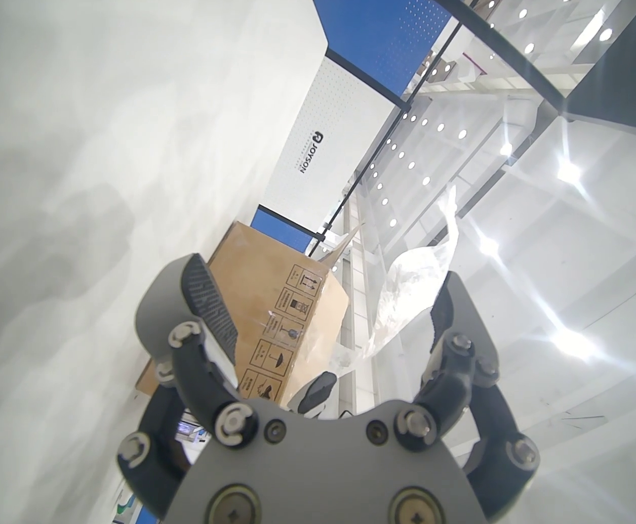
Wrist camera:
Give me the difference in range between the point at (x=351, y=85) and the point at (x=286, y=351), the first being farther. In metres, please.
1.57 metres
Give me the difference in range between the point at (x=322, y=184) and the point at (x=441, y=26), the first being farther. In metres, please.
0.80 metres
Find the real distance, not the image one, between the point at (x=351, y=85) and the point at (x=318, y=275). In metres, please.
2.11 metres
